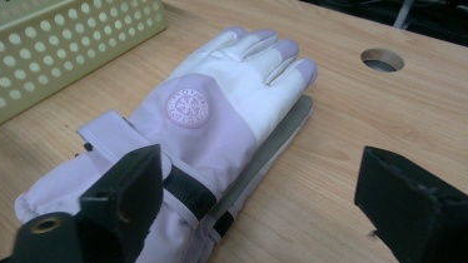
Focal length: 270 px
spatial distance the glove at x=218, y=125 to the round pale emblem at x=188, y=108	2.3 cm
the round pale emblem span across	2.7 cm
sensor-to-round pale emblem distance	17.6 cm
